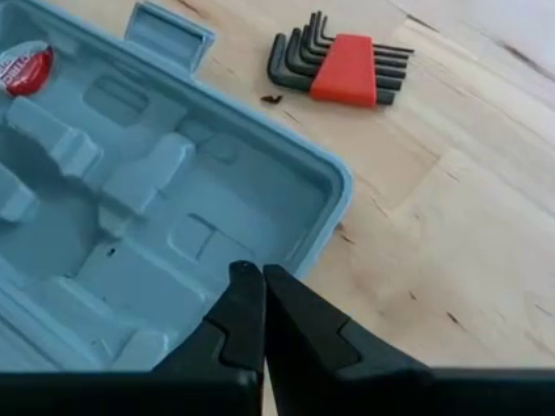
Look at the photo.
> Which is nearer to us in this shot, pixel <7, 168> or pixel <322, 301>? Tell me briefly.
Going with pixel <322, 301>.
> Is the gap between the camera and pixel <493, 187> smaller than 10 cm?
No
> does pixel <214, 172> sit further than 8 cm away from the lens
Yes
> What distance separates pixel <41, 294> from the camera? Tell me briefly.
About 16.4 cm.
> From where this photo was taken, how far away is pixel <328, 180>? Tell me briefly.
Looks like 16.9 cm.
